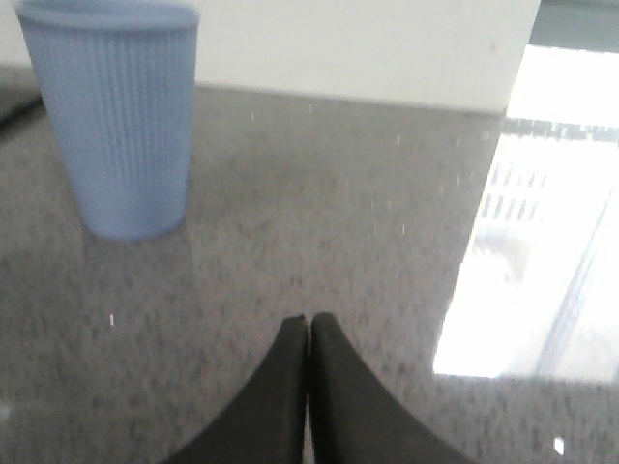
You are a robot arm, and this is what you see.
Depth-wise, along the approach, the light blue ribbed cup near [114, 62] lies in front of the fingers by 120 millimeters.
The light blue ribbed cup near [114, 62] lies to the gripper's left.
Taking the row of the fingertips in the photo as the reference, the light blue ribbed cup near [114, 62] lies above it.
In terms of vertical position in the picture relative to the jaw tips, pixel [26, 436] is further down.
